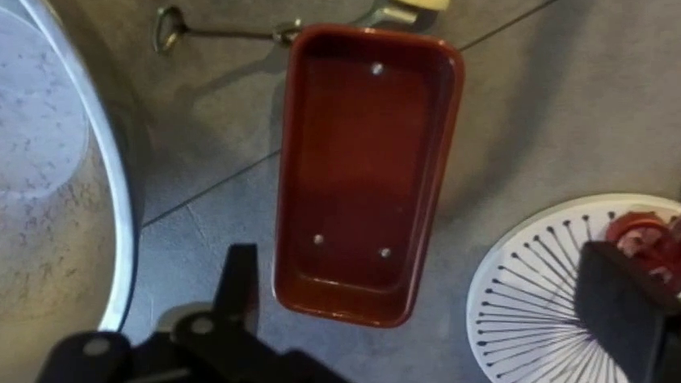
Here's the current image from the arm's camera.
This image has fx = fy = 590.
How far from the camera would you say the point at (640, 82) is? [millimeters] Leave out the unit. 201
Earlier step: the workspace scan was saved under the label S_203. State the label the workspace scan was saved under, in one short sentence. The workspace scan was saved under the label S_203.
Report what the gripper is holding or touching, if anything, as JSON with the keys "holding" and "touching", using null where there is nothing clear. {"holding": null, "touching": null}
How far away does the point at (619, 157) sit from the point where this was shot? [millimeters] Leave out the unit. 212
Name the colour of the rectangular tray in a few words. Reddish brown
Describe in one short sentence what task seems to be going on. The gripper seems to be working around a rectangular tray, perhaps to pick up or place something, but the exact task isn't clear.
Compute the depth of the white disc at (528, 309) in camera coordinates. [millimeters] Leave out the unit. 234
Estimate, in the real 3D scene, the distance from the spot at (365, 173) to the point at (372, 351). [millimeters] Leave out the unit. 103
